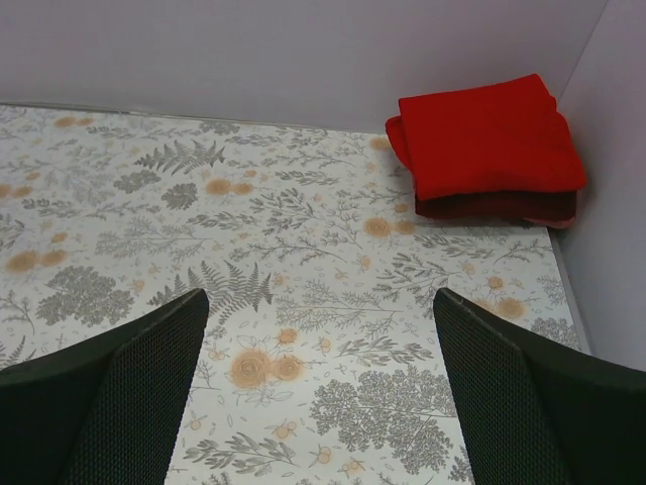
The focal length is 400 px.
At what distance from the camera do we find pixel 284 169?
0.661 m

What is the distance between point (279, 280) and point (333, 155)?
0.894ft

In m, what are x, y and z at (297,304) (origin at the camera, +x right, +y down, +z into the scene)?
(-0.032, 0.071, 0.492)

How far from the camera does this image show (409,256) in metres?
0.539

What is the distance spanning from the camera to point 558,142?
1.732 feet

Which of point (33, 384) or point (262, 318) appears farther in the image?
point (262, 318)

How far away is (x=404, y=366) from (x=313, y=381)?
102mm

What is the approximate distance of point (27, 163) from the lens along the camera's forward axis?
67.9cm

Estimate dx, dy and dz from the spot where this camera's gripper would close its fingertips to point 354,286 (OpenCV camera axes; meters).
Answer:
(0.042, 0.031, 0.359)

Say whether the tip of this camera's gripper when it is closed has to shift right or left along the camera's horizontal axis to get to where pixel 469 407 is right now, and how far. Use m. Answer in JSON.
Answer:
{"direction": "right", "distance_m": 0.044}

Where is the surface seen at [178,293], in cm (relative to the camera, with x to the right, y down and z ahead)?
(-18.5, 5.9, 50.4)

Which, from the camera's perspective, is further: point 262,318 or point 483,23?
point 483,23

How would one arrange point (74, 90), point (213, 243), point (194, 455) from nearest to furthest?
point (194, 455) < point (213, 243) < point (74, 90)

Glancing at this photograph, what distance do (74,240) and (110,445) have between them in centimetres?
57.5

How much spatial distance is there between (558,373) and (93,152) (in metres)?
0.796

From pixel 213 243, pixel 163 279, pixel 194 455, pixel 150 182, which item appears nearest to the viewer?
pixel 194 455

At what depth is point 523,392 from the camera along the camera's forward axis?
83 millimetres

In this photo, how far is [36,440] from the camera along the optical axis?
62mm

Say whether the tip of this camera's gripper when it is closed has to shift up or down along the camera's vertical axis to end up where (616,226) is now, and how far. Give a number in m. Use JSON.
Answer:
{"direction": "up", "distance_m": 0.043}

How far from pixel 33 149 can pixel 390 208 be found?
642mm

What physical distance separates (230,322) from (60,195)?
38.3 centimetres

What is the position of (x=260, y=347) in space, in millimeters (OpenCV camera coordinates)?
(-72, 115, 456)

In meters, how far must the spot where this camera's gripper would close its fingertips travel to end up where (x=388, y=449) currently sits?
0.302

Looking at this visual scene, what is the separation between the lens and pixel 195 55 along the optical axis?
0.703 metres

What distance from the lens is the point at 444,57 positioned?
2.103 feet

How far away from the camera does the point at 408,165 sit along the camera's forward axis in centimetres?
56.0

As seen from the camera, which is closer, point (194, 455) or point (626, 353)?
point (194, 455)
